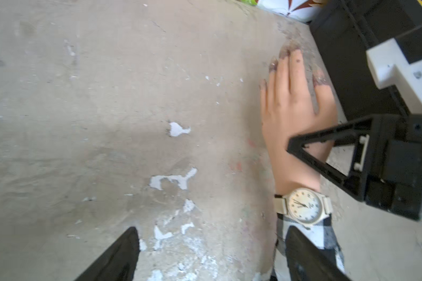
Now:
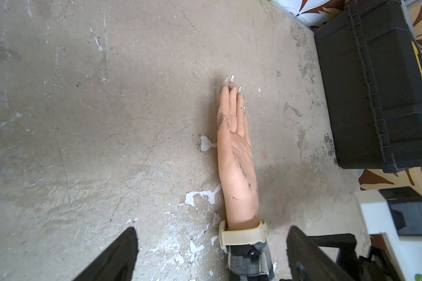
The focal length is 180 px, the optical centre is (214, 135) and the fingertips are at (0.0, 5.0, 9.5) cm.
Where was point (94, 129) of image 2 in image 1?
[59, 116]
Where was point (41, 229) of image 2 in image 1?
out of view
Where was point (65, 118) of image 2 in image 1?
[34, 107]
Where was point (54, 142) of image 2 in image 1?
[21, 126]
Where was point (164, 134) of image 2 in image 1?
[129, 120]
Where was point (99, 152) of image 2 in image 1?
[62, 135]
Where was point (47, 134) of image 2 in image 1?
[16, 119]
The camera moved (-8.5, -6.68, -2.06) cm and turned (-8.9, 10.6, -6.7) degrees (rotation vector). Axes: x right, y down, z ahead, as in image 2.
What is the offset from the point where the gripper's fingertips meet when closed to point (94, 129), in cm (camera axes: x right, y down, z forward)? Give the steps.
Same point in image 1: (59, 116)
Lens distortion: small
With the camera's turn undone = (59, 116) rotated by (8.9, -10.6, 6.7) degrees = (-14, 54)
Disparity in x = -14 − 94 = -108 px
Pixels from centre = -14 − 214 = -228 px
Depth = (focal length × move right − pixels from centre × move ahead) / disparity = (180 × (-8.5) − (-228) × (-2.06)) / (-108) = (-1530 − 469.68) / (-108) = -1999.68 / (-108) = 18.5 cm
Right of the camera = (x − centre x) × depth / focal length = (94 − 214) × 18.5 / 180 = -12.3 cm
Down from the camera = (y − centre y) × depth / focal length = (129 − 135) × 18.5 / 180 = -0.6 cm
Offset = (right, down, depth) − fingertips = (-12.3, -0.6, 18.5) − (0.0, 5.0, 9.5) = (-12.3, -5.6, 9.0) cm
Would the fingertips close on that exact spot? no
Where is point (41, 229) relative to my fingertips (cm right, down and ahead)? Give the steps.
Same point in image 1: out of view, so can't triangulate
Depth by eye ≈ 15.0 cm
Right of the camera ≈ -14.5 cm
Down from the camera ≈ 7.3 cm
Offset = (right, down, depth) − fingertips = (-14.5, 7.3, 15.0) − (0.0, 5.0, 9.5) = (-14.5, 2.3, 5.5) cm
Would the fingertips close on that exact spot? no
